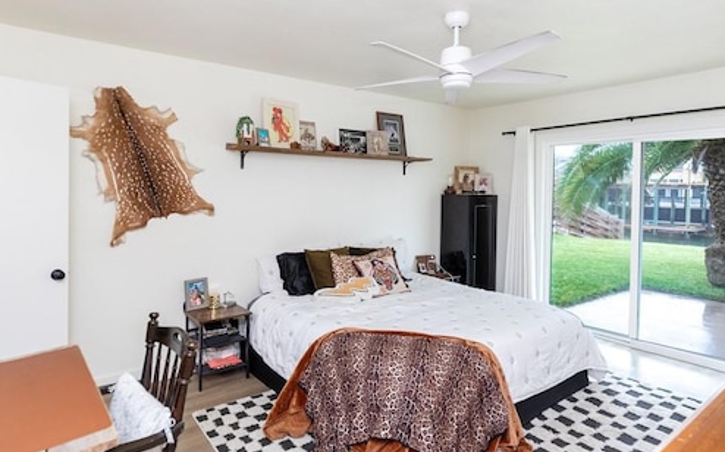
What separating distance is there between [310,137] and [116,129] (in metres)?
1.60

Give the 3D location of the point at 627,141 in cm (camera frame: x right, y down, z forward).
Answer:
(257, -82, 434)

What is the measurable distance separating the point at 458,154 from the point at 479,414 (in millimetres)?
3837

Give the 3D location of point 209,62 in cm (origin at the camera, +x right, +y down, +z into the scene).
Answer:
(-124, -132, 367)

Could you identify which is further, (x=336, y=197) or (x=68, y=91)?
(x=336, y=197)

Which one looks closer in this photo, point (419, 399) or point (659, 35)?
point (419, 399)

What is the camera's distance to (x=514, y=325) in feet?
9.47

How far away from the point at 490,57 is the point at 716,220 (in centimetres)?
301

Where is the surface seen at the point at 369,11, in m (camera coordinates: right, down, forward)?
(0.04, -1.23, 2.60)

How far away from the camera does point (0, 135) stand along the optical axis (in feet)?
8.71

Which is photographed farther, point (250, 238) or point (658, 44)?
point (250, 238)

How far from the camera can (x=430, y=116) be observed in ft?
17.2

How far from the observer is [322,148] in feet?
14.0

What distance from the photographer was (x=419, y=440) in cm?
215

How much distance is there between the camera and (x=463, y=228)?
5.02m

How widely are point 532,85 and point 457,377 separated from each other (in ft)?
10.5

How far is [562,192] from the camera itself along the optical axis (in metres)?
4.94

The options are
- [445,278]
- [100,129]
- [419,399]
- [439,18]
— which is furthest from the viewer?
[445,278]

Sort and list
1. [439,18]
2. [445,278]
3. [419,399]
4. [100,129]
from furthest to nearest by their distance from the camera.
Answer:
[445,278] → [100,129] → [439,18] → [419,399]

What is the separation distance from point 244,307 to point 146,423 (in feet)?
7.72

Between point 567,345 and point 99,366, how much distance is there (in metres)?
3.37

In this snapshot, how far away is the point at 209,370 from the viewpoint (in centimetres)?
349

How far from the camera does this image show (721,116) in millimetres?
3680
